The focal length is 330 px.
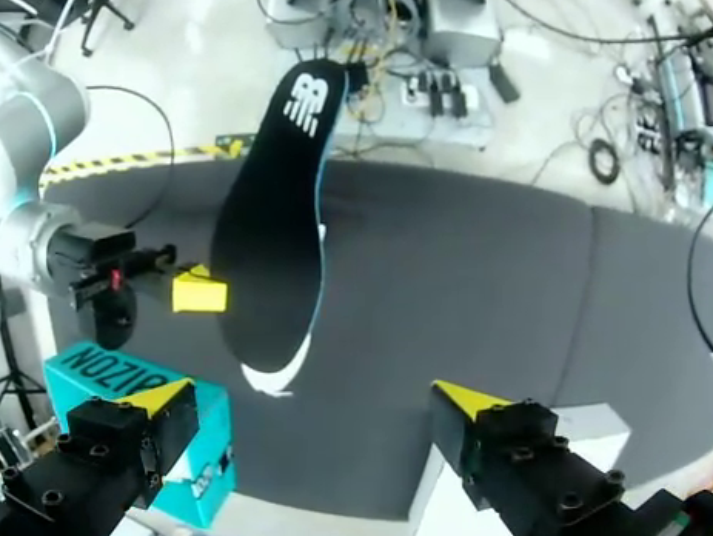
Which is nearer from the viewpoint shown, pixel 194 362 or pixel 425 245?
pixel 425 245

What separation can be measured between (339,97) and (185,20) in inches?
65.80

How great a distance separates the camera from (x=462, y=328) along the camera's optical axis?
1.574 ft

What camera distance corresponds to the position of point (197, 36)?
1.15 metres

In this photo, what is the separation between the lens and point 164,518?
1037 millimetres

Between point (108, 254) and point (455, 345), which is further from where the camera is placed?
point (455, 345)

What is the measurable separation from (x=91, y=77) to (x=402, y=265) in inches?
83.26

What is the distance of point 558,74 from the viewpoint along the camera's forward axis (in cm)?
103.6

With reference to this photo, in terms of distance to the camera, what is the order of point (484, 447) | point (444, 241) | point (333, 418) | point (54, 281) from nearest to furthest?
point (484, 447)
point (54, 281)
point (444, 241)
point (333, 418)

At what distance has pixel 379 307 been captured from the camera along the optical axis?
1.595 feet

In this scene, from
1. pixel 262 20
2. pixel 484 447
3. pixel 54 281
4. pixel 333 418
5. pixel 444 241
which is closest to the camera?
pixel 484 447

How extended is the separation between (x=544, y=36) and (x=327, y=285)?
1.50 m

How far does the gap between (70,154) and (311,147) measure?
2082 millimetres

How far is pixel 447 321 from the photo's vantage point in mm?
480

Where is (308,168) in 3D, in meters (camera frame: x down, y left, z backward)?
(-0.071, 0.033, -0.224)

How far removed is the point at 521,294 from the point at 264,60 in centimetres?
131.5

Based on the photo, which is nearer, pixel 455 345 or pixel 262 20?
pixel 455 345

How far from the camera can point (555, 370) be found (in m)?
0.48

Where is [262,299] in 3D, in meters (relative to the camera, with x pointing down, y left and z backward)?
(0.023, 0.069, -0.232)

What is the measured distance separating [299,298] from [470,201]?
326mm

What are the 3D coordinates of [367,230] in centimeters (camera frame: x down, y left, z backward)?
(-5.4, -1.6, -47.0)

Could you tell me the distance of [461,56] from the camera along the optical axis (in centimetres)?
91.4

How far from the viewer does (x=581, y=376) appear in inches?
18.63
